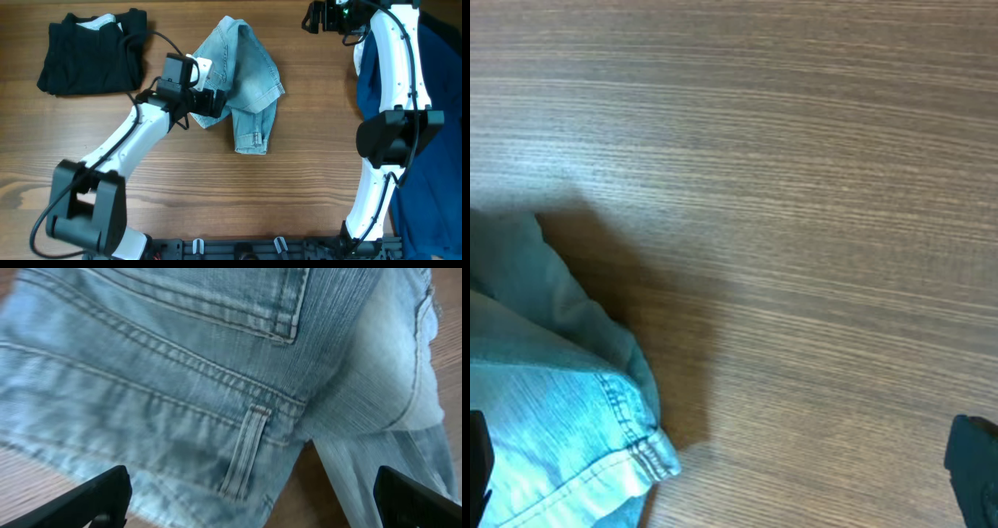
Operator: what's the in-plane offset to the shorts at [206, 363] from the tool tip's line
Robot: left by 1.3 inches / up by 0.2 inches
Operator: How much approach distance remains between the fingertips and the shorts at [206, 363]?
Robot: 4.1 inches
